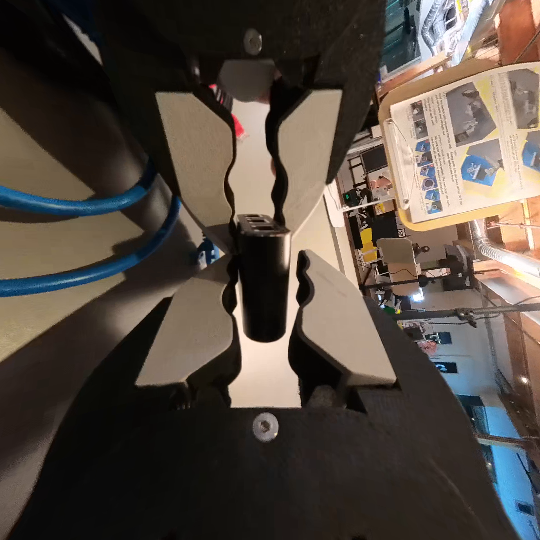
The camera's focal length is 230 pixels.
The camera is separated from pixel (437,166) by 52.3 cm.
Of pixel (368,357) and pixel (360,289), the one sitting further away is pixel (360,289).
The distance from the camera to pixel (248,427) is 5.0 cm.
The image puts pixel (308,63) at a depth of 8.7 cm.
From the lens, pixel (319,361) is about 6.8 cm away.
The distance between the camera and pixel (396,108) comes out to 53.3 cm.
